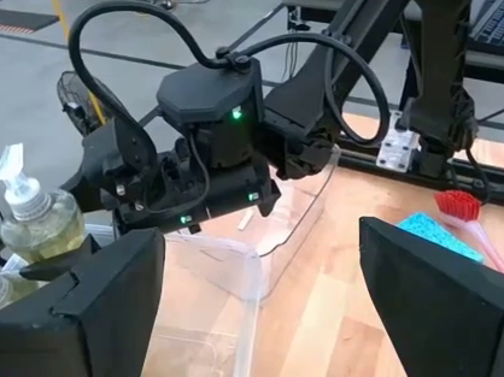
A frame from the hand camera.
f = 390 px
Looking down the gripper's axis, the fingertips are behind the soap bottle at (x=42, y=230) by 17 cm.
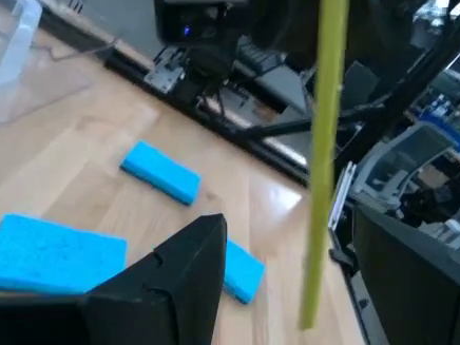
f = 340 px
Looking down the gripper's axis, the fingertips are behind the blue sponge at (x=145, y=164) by 32 cm.
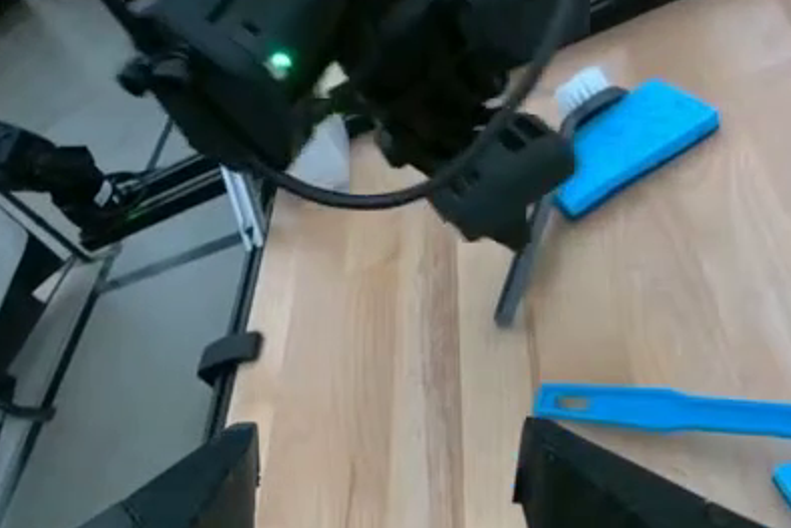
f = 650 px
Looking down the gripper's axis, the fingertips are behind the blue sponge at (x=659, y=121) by 33 cm.
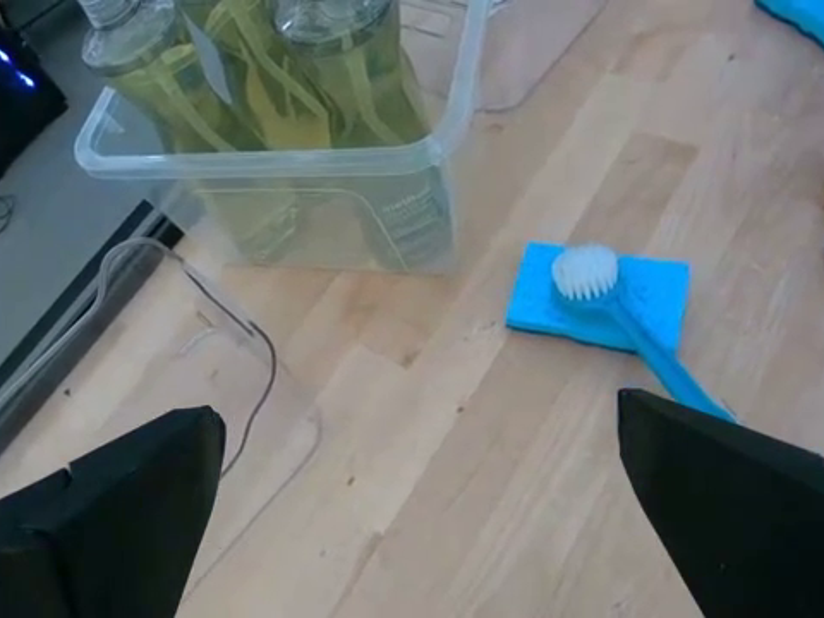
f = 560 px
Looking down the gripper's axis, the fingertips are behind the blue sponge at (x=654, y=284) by 24 cm.
